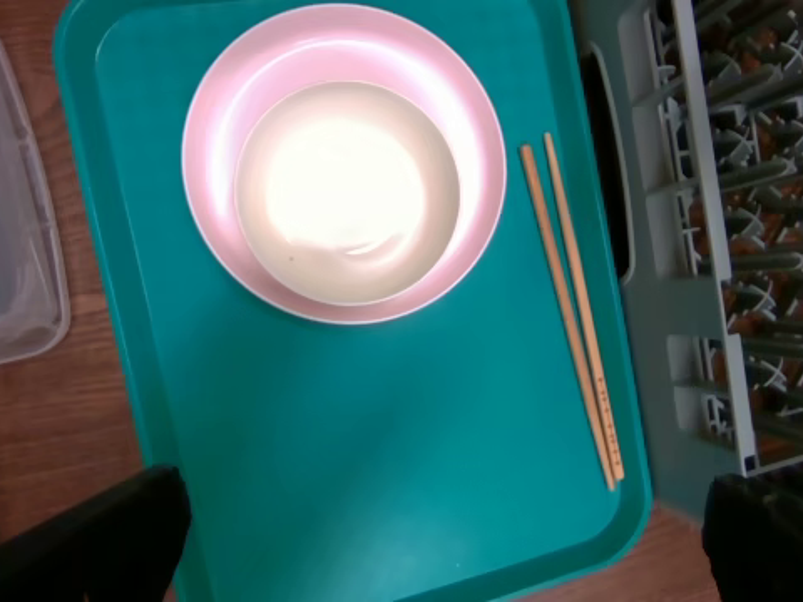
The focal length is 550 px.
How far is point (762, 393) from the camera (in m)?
0.393
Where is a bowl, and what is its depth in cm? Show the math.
Position in the image: (322, 44)
Edges: (183, 164), (504, 164)
Size in the image = 504 - 183 = 321 px
Real size ≈ 18.6 cm
Depth = focal length · real size / size in the image = 550 · 18.6 / 321 = 31.9 cm
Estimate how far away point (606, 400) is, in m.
0.369
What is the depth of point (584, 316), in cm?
36.5
